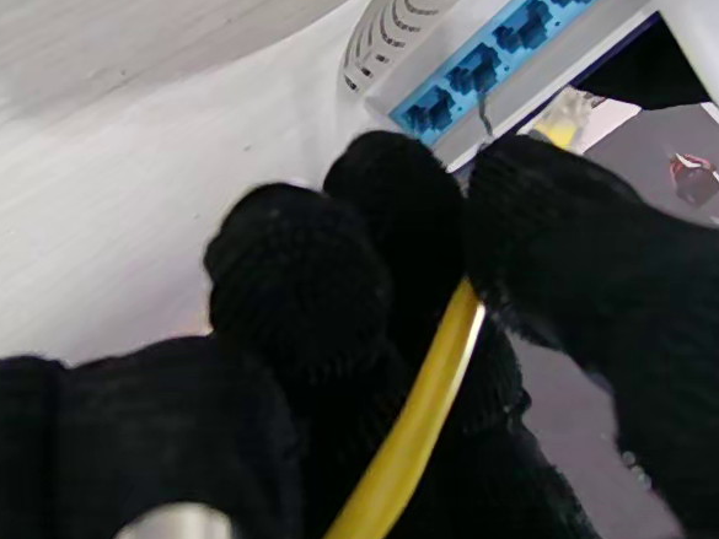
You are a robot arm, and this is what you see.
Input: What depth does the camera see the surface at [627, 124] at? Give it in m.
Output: ~0.702 meters
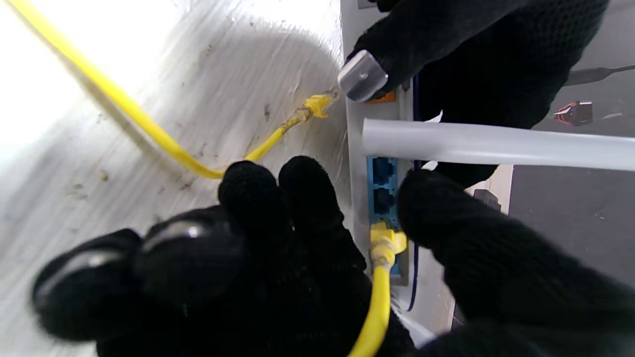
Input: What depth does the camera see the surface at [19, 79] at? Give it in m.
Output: ~0.082 meters
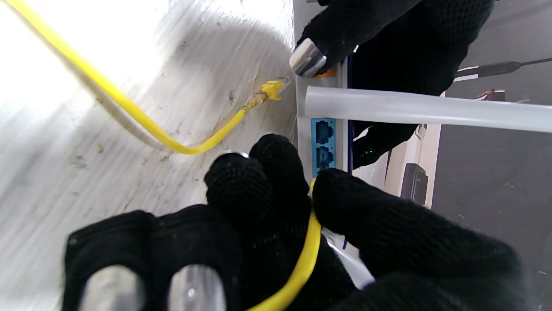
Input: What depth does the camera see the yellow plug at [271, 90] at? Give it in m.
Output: ~0.186 meters
